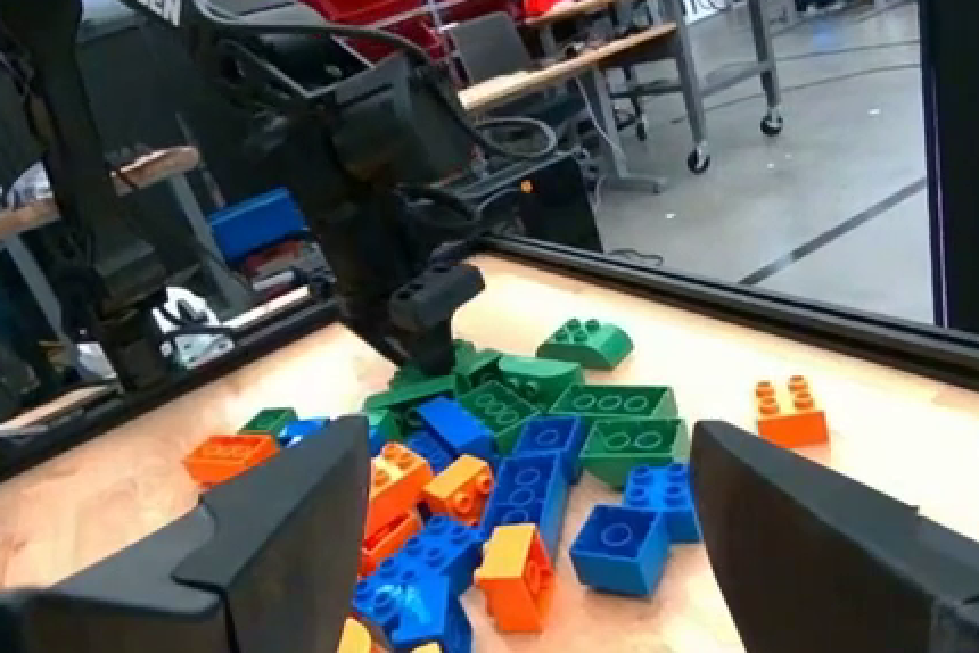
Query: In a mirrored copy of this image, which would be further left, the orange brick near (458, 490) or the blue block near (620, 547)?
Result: the blue block
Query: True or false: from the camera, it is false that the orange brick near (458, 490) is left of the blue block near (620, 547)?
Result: false
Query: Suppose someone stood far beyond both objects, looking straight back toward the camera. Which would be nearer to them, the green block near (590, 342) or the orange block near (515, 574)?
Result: the green block
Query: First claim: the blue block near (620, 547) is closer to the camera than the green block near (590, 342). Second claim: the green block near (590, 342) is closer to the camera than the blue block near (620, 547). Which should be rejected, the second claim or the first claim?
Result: the second claim
